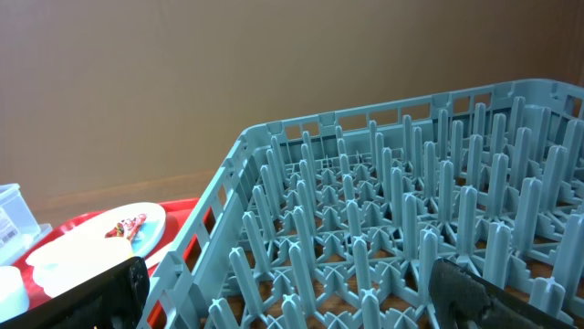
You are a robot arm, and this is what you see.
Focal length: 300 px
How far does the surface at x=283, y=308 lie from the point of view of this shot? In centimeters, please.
19.9
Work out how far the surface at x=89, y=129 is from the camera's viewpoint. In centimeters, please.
62.2
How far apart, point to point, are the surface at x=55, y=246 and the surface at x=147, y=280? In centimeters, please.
46.7
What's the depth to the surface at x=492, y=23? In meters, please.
0.516
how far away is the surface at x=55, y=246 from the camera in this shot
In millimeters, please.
439
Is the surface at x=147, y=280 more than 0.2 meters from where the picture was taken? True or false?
False.
